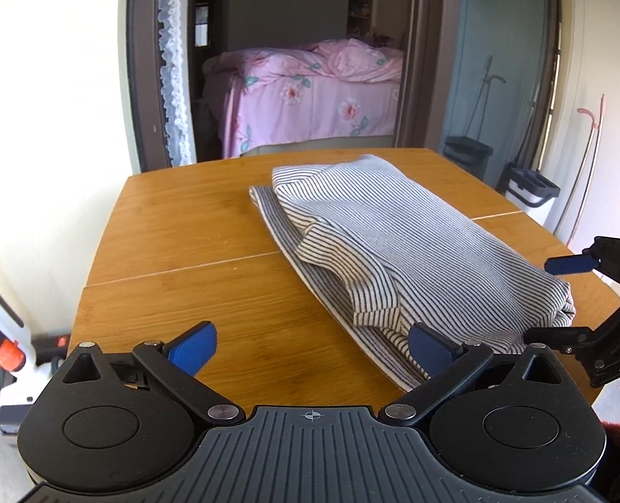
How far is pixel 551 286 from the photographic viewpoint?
0.200 metres

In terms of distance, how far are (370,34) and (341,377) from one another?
4005 mm

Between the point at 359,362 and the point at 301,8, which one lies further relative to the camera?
the point at 301,8

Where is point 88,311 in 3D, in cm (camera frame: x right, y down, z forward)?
(-18.9, 5.1, 20.3)

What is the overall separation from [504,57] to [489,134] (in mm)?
468

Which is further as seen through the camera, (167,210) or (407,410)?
(167,210)

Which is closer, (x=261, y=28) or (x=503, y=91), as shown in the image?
(x=503, y=91)

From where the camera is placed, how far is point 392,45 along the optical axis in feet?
9.002

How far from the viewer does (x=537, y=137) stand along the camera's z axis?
3.687 ft

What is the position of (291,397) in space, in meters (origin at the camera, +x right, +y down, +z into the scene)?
(-0.011, 0.088, 0.167)

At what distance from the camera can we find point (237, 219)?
324 millimetres

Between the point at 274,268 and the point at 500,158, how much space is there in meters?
1.592

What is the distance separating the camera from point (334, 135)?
1.411 metres

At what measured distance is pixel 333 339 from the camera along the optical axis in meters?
0.204

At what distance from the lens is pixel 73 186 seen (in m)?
0.473

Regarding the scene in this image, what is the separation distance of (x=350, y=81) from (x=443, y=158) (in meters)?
0.917

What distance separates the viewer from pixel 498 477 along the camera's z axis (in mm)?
34
